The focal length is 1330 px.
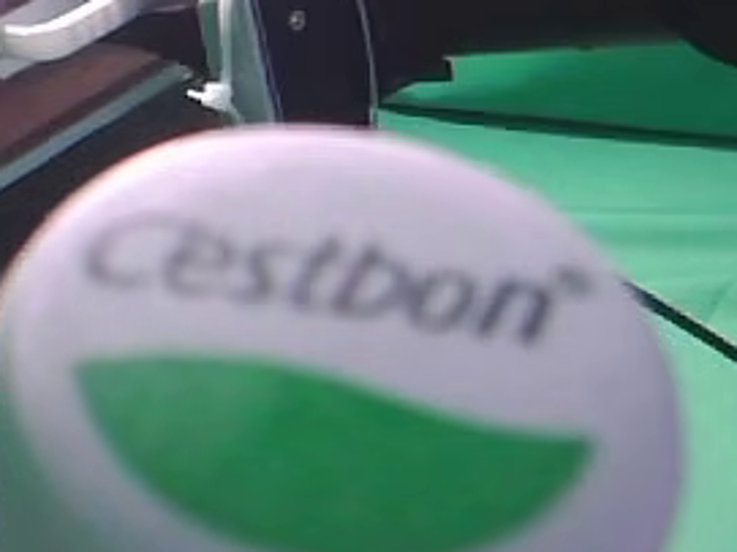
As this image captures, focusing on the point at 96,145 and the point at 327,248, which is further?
the point at 96,145

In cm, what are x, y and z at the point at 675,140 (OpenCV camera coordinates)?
(17.6, -7.9, 79.6)

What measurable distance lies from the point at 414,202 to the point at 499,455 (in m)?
0.015

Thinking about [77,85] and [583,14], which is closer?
[583,14]

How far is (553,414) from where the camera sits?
0.062 meters

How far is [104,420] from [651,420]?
25mm

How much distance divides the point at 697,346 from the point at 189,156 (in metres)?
0.579

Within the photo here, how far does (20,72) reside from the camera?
0.471m

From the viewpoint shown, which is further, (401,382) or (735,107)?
(735,107)

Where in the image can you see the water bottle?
(330, 509)

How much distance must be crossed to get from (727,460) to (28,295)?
52.8 cm

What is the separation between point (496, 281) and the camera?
0.218ft

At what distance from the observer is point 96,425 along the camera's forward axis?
0.200 ft

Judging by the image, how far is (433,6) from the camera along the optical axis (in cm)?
40.7

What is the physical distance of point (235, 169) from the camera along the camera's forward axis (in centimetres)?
7.0

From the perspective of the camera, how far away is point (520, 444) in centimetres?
6.1

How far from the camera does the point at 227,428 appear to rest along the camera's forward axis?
0.061 meters

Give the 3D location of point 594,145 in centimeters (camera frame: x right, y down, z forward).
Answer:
(13.2, -7.8, 80.7)
